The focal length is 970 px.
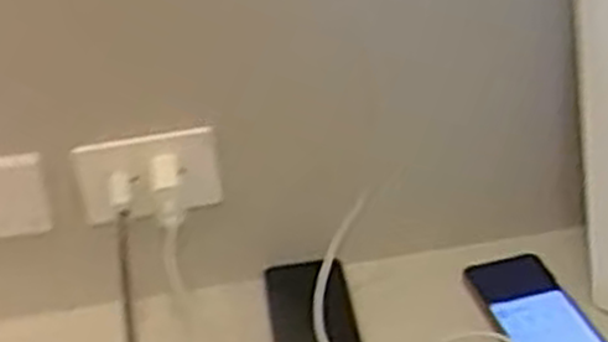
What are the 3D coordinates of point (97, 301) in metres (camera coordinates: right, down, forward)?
(-0.195, 0.123, 0.927)

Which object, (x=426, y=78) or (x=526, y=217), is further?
(x=526, y=217)

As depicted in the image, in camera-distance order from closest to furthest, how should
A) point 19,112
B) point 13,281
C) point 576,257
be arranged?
point 19,112
point 13,281
point 576,257

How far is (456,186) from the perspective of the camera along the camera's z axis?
1089 millimetres

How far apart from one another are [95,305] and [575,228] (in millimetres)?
489

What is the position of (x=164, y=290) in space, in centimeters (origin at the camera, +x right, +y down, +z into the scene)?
(-13.4, 11.4, 93.7)

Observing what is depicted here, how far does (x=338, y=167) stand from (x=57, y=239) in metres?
0.337

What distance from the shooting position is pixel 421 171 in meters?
1.082

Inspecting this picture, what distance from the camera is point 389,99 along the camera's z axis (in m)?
1.013

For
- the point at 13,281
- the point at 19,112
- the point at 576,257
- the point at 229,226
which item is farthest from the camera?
the point at 229,226

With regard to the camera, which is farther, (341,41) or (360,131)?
(360,131)

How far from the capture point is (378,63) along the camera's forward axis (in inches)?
38.23

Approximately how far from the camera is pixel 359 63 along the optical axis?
97.6 cm

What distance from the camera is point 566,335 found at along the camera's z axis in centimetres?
82.1

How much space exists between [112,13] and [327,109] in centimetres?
24.6

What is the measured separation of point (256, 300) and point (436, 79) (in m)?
0.286

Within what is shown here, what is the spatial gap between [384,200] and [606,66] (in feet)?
1.027

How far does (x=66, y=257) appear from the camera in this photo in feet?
2.967

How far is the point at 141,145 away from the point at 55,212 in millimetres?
108

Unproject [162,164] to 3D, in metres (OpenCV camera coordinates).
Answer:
(-0.125, -0.006, 0.860)

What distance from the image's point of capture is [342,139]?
106.8cm

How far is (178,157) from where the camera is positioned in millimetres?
858

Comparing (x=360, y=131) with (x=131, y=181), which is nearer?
(x=131, y=181)
